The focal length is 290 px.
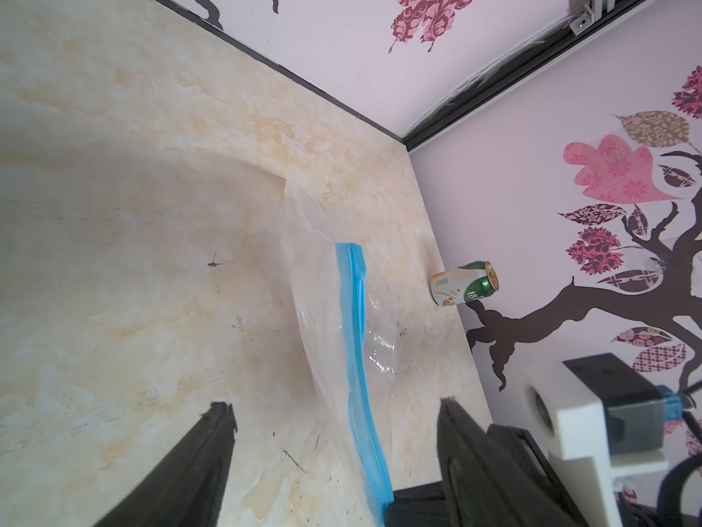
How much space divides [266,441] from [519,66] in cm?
81.3

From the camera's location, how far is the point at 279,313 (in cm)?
31.8

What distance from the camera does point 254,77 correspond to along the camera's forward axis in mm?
396

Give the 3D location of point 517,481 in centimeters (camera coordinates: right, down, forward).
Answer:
(3.5, 4.3, 6.7)

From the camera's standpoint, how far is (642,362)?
574 mm

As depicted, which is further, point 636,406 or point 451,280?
point 451,280

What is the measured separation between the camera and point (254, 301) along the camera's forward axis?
0.298 m

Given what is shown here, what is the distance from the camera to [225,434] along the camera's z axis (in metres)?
0.089

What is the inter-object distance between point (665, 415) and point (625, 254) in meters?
0.593

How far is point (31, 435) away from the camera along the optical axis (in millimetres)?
162

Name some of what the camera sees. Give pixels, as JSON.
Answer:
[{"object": "zipper", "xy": [356, 347]}]

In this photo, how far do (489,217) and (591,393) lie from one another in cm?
63.9

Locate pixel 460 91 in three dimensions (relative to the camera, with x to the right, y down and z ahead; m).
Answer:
(0.266, -0.394, 0.724)

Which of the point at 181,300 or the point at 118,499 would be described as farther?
the point at 181,300

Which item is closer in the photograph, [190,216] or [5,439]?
[5,439]

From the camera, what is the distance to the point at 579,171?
617mm

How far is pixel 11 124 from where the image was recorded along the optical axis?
187 mm

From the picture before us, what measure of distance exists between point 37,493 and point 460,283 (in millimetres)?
570
